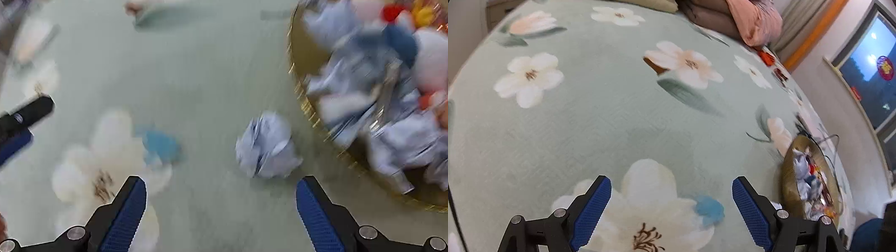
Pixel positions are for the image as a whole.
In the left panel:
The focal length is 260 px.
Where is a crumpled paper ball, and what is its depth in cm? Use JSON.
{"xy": [267, 151], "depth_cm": 19.3}
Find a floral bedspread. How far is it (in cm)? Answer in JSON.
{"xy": [208, 75], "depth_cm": 29.2}
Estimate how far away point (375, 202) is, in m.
0.177
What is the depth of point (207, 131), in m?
0.258
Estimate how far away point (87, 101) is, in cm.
34.2
